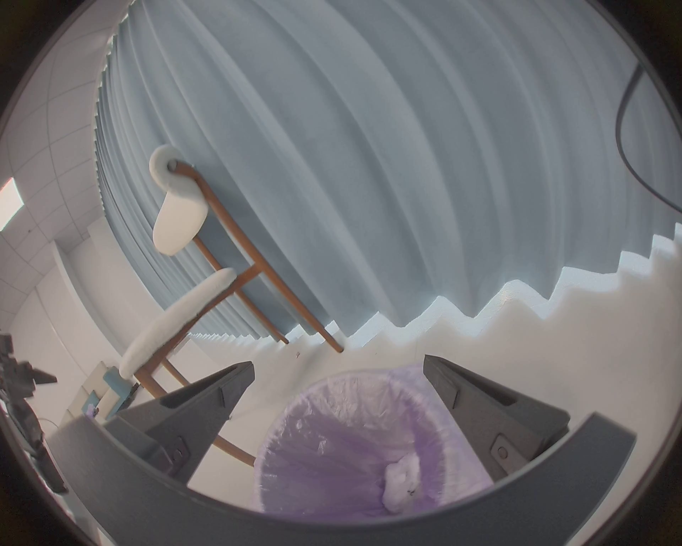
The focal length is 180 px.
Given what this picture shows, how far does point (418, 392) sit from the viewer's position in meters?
0.15

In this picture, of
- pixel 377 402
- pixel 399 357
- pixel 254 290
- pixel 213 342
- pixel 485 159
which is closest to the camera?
pixel 377 402

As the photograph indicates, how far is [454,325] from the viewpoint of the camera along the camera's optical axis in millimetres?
448

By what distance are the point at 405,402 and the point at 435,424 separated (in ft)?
0.12

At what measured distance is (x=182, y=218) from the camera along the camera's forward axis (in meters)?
0.39

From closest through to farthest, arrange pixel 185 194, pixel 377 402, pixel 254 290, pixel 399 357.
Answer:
pixel 377 402 < pixel 185 194 < pixel 399 357 < pixel 254 290

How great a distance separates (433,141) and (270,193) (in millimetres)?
384

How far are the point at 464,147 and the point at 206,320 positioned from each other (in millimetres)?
1799

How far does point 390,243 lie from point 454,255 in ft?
0.48

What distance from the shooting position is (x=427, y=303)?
503 millimetres

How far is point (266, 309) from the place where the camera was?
0.77m

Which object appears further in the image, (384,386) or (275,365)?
(275,365)

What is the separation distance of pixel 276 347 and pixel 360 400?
0.79m

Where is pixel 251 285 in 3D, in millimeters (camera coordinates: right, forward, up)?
(-368, 719, -52)

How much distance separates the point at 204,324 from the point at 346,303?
1607 millimetres

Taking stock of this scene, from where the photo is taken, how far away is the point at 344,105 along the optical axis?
307 mm

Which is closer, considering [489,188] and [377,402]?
[377,402]

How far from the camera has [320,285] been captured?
0.53m

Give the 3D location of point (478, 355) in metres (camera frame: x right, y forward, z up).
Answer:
(0.320, 0.340, -0.190)

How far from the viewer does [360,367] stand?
510mm

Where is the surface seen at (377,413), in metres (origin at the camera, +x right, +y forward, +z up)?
(0.039, 0.161, -0.146)

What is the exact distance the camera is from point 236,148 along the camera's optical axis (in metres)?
0.38

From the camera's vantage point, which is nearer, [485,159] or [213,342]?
[485,159]
